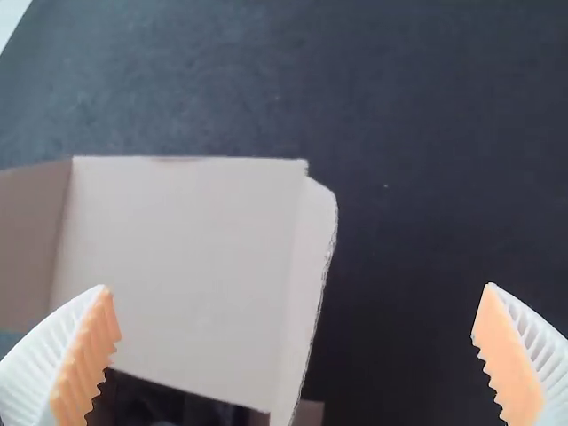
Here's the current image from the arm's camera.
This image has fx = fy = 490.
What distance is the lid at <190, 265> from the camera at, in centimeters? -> around 25 cm
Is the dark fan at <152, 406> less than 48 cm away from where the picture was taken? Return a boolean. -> true
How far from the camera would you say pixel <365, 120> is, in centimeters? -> around 37 cm
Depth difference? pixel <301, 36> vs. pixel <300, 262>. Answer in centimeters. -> around 19 cm
